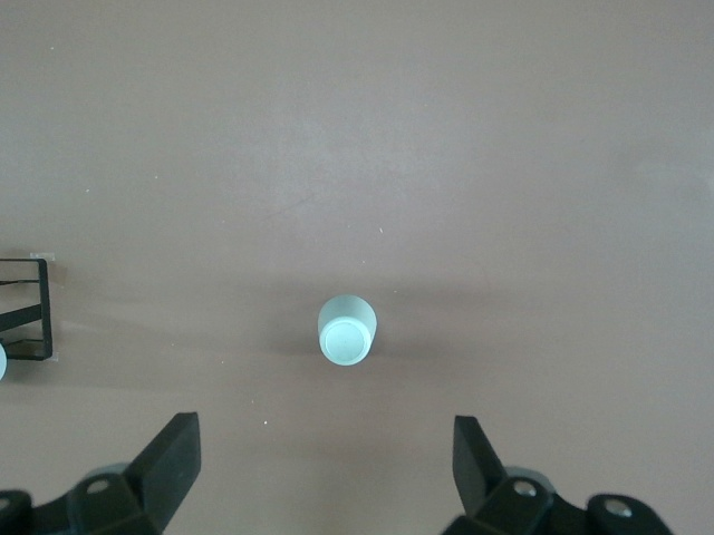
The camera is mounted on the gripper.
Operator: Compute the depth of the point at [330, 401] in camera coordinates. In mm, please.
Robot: 576
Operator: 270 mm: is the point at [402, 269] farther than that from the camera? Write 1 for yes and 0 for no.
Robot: 1
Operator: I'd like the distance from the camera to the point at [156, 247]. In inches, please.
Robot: 21.5
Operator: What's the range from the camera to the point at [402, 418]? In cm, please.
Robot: 57.9
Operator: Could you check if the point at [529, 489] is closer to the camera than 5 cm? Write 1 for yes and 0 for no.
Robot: 0
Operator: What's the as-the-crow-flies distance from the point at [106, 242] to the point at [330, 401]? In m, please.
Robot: 0.355
